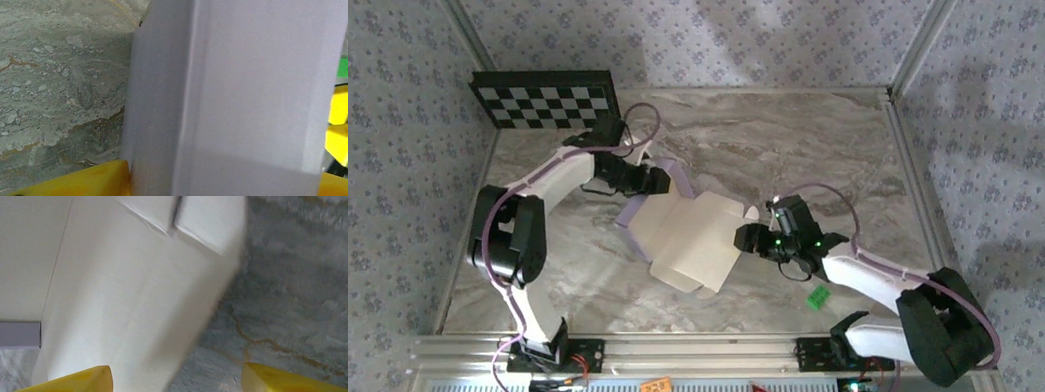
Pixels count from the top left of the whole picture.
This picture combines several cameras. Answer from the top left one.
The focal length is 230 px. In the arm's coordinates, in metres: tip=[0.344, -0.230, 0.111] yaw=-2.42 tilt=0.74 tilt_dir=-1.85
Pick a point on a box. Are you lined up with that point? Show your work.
Box: pixel (237, 79)
Spot straight below the gripper: (117, 127)
Error right in the picture ≈ -0.019 m (measured parallel to the ground, though from here the point appears right of the landing spot)
Error up in the picture ≈ 0.039 m
Picture right, in the arm's axes = (cos(yaw), sin(yaw)) = (cos(-2.42), sin(-2.42)) = (-0.751, -0.661)
Picture up, in the arm's axes = (-sin(yaw), cos(yaw)) = (0.661, -0.751)
Move = error right * picture right + error up * picture up = -0.019 * (-0.751, -0.661) + 0.039 * (0.661, -0.751) = (0.040, -0.017) m
Goal = tip + move = (0.344, -0.230) + (0.040, -0.017) = (0.384, -0.247) m
Length of the move = sqrt(0.040^2 + (-0.017)^2) = 0.043 m
Lined up (within 0.02 m)? 0.043 >= 0.02, so no
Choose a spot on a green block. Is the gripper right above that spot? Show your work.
Green block: pixel (346, 67)
Spot straight below the gripper: (117, 127)
Error right in the picture ≈ 0.371 m
Error up in the picture ≈ 0.043 m
Picture right, in the arm's axes = (cos(yaw), sin(yaw)) = (cos(-2.42), sin(-2.42)) = (-0.751, -0.661)
Picture up, in the arm's axes = (-sin(yaw), cos(yaw)) = (0.661, -0.751)
Move = error right * picture right + error up * picture up = 0.371 * (-0.751, -0.661) + 0.043 * (0.661, -0.751) = (-0.250, -0.278) m
Goal = tip + move = (0.344, -0.230) + (-0.250, -0.278) = (0.094, -0.508) m
Length of the move = sqrt((-0.250)^2 + (-0.278)^2) = 0.374 m
Lined up (within 0.02 m)? 0.374 >= 0.02, so no
